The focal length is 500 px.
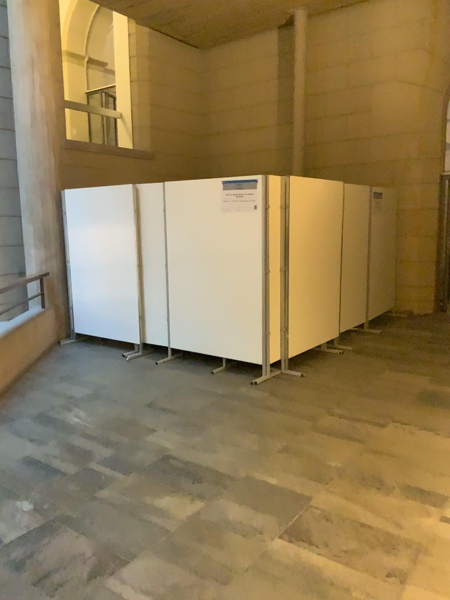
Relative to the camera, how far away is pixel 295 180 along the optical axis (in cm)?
474

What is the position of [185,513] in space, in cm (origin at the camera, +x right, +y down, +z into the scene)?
(-20, 115, 260)

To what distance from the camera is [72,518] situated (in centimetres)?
258

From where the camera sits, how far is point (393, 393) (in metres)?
4.27

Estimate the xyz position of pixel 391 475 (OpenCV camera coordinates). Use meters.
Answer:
(0.99, 1.08, 2.94)

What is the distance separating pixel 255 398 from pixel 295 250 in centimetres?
151

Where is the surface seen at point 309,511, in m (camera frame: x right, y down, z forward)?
(0.44, 1.13, 2.60)

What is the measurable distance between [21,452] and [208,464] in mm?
1262

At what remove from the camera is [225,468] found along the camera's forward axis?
3.06 metres

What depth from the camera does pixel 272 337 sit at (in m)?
4.80

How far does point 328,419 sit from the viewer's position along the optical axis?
3.78 m

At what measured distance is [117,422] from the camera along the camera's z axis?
3.81 meters

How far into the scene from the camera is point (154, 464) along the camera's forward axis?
314cm

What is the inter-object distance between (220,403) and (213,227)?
1.74 meters

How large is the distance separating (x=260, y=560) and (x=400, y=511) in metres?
0.84

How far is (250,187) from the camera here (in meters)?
4.66

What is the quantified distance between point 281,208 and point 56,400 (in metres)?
2.64

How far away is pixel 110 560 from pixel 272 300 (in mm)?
2883
